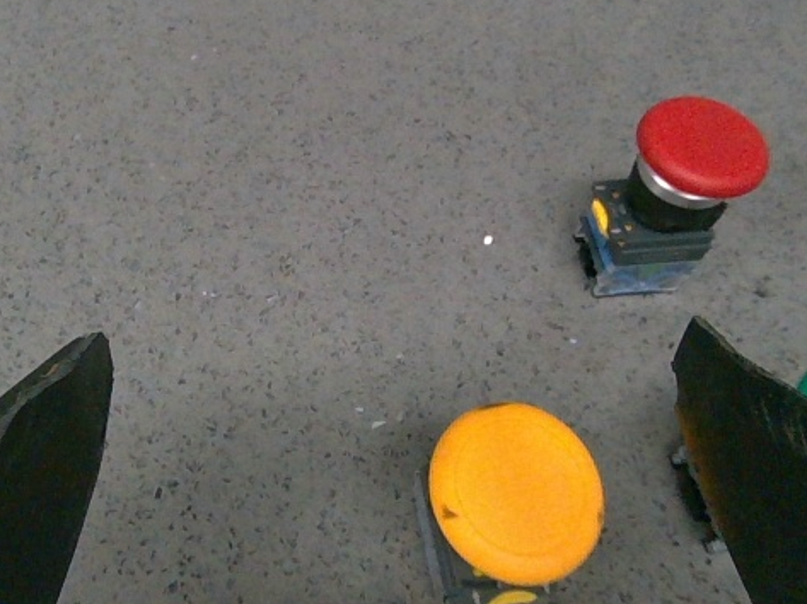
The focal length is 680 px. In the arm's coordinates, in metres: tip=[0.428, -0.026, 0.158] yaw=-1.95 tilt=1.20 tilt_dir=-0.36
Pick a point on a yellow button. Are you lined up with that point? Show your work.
Yellow button: pixel (514, 478)
Going straight down, the gripper lands at: (354, 551)
Offset right in the image ≈ 0.033 m
Offset up in the image ≈ -0.001 m
Image right, in the arm's axes = (cos(yaw), sin(yaw)) = (cos(-1.95), sin(-1.95)) = (-0.370, -0.929)
Image up, in the arm's axes = (-sin(yaw), cos(yaw)) = (0.929, -0.370)
Move = offset right × image right + offset up × image up = 0.033 × (-0.370, -0.929) + (-0.001) × (0.929, -0.370) = (-0.013, -0.030) m
Goal = tip + move = (0.428, -0.026) + (-0.013, -0.030) = (0.415, -0.056) m
Distance to move = √((-0.013)² + (-0.030)²) = 0.033 m
Lined up (within 0.02 m)? 0.033 ≥ 0.02, so no
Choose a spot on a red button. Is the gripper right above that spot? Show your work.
Red button: pixel (696, 140)
Going straight down, the gripper lands at: (354, 551)
Offset right in the image ≈ 0.102 m
Offset up in the image ≈ 0.096 m
Image right, in the arm's axes = (cos(yaw), sin(yaw)) = (cos(-1.95), sin(-1.95)) = (-0.370, -0.929)
Image up, in the arm's axes = (-sin(yaw), cos(yaw)) = (0.929, -0.370)
Move = offset right × image right + offset up × image up = 0.102 × (-0.370, -0.929) + 0.096 × (0.929, -0.370) = (0.051, -0.130) m
Goal = tip + move = (0.428, -0.026) + (0.051, -0.130) = (0.479, -0.156) m
Distance to move = √(0.051² + (-0.130)²) = 0.140 m
Lined up (within 0.02 m)? 0.140 ≥ 0.02, so no
